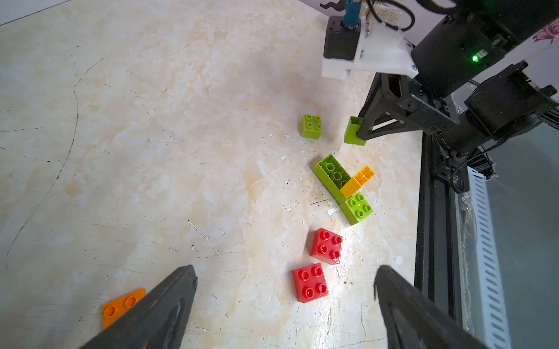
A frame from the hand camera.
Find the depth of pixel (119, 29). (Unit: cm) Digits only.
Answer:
34.9
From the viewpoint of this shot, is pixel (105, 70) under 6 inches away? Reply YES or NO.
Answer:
NO
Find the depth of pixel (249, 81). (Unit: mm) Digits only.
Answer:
364
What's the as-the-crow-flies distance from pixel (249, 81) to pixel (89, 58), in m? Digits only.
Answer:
0.251
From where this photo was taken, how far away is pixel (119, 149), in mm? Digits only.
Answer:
254
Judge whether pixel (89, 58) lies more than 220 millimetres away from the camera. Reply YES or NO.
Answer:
YES
